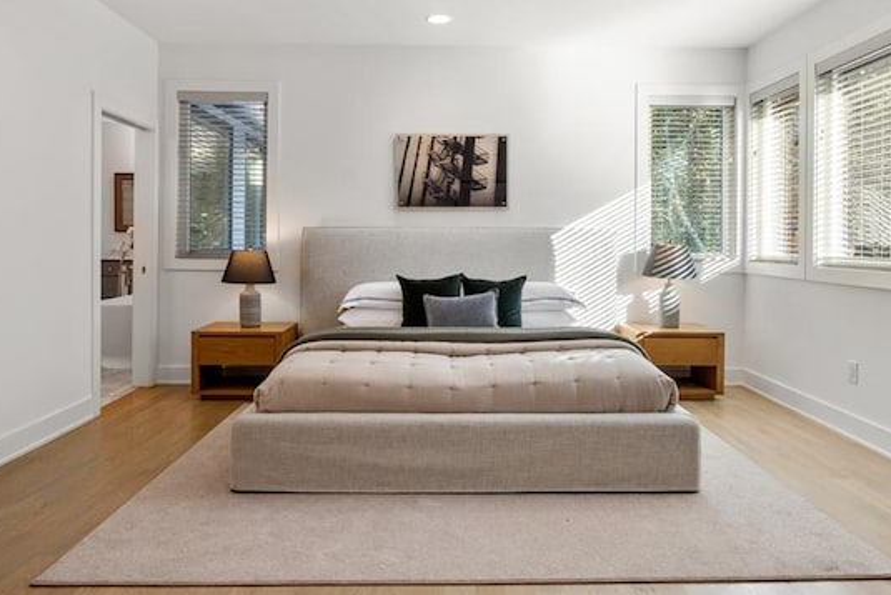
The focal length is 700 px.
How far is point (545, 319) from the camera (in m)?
4.453
